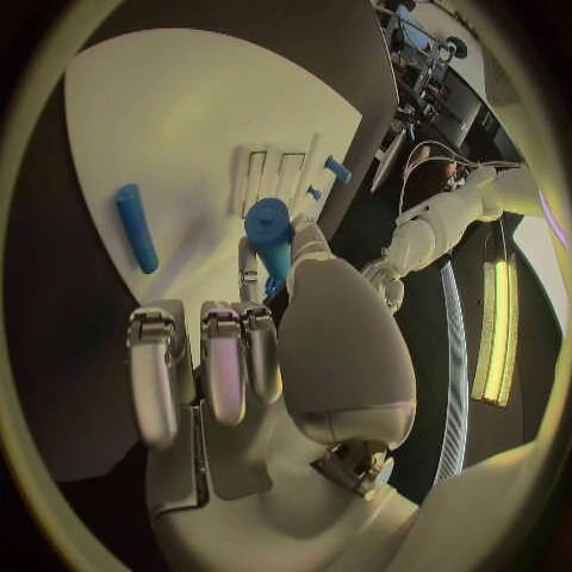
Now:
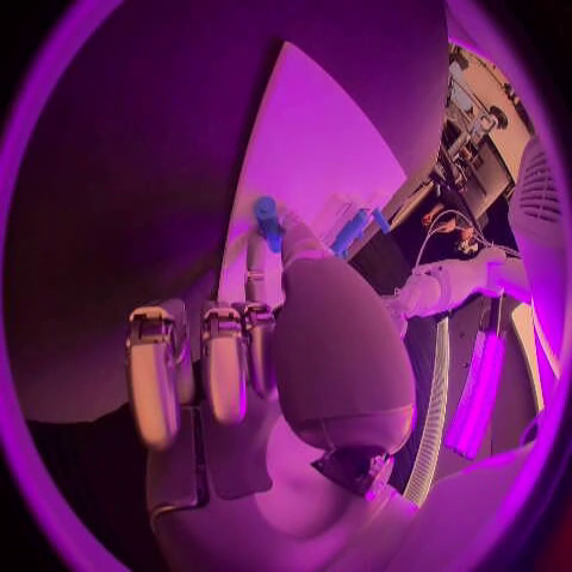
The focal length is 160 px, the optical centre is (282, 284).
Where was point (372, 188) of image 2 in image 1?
[307, 131]
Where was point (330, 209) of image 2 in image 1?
[240, 169]
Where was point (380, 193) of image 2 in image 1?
[327, 138]
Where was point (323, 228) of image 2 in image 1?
[241, 197]
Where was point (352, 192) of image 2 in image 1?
[270, 140]
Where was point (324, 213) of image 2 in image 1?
[236, 179]
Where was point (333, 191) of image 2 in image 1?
[232, 146]
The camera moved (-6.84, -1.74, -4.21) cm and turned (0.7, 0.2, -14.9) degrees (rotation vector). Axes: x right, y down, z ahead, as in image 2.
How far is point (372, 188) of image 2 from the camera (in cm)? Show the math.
Same point in image 1: (307, 131)
Lens distortion: too large to triangulate
Estimated depth ≈ 20.1 cm
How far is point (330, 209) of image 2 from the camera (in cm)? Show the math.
Same point in image 1: (240, 169)
Lens distortion: too large to triangulate
Estimated depth ≈ 16.5 cm
